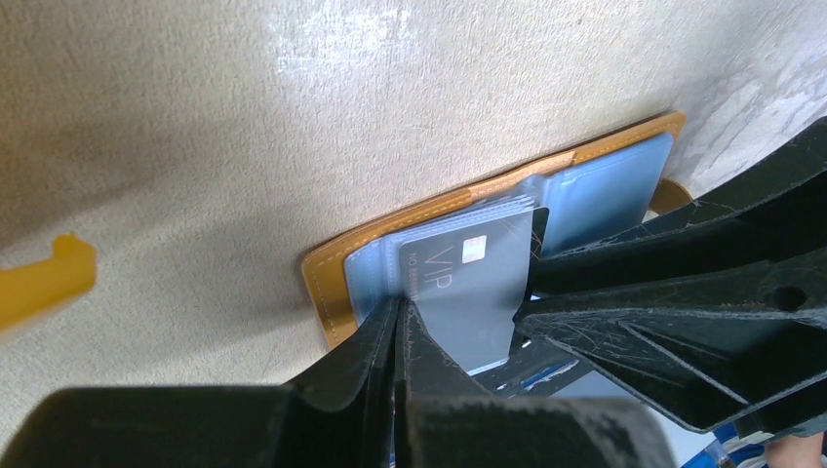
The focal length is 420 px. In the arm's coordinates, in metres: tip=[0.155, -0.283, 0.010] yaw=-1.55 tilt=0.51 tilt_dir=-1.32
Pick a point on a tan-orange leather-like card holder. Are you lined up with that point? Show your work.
Tan-orange leather-like card holder: pixel (323, 263)
Spot straight below the gripper: (387, 291)
Error right in the picture ≈ -0.022 m
Error up in the picture ≈ 0.029 m
Picture right, in the arm's axes = (cos(yaw), sin(yaw)) = (cos(-1.55), sin(-1.55)) = (0.021, -1.000)
Picture up, in the arm's axes = (-sin(yaw), cos(yaw)) = (1.000, 0.021)
Move = error right × picture right + error up × picture up = -0.022 × (0.021, -1.000) + 0.029 × (1.000, 0.021) = (0.029, 0.023) m
Target = tip + move = (0.155, -0.283) + (0.029, 0.023) = (0.184, -0.260) m
Length of the move = √(0.029² + 0.023²) = 0.037 m
Lined up (within 0.02 m)? 0.037 ≥ 0.02, so no
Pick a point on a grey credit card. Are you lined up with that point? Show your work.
Grey credit card: pixel (466, 267)
Spot straight below the gripper: (387, 291)
Error right in the picture ≈ 0.025 m
Error up in the picture ≈ 0.009 m
Picture right, in the arm's axes = (cos(yaw), sin(yaw)) = (cos(-1.55), sin(-1.55)) = (0.021, -1.000)
Picture up, in the arm's axes = (-sin(yaw), cos(yaw)) = (1.000, 0.021)
Move = error right × picture right + error up × picture up = 0.025 × (0.021, -1.000) + 0.009 × (1.000, 0.021) = (0.010, -0.025) m
Target = tip + move = (0.155, -0.283) + (0.010, -0.025) = (0.165, -0.308) m
Length of the move = √(0.010² + (-0.025)²) = 0.027 m
Lined up (within 0.02 m)? 0.027 ≥ 0.02, so no
